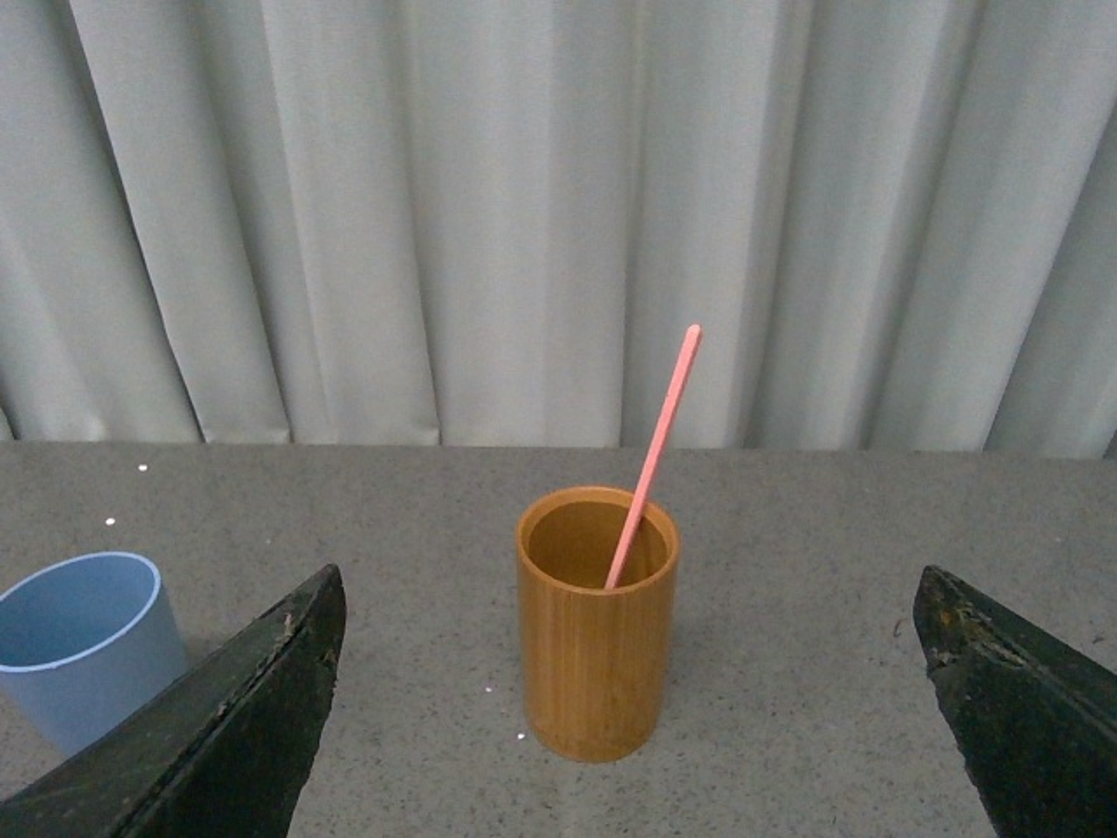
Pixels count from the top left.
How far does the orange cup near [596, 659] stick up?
About 0.127 metres
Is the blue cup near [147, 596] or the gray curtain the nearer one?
The blue cup
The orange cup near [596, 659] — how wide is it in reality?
About 0.075 metres
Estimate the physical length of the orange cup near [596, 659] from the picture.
About 0.149 metres
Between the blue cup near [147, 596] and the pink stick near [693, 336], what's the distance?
About 0.329 metres
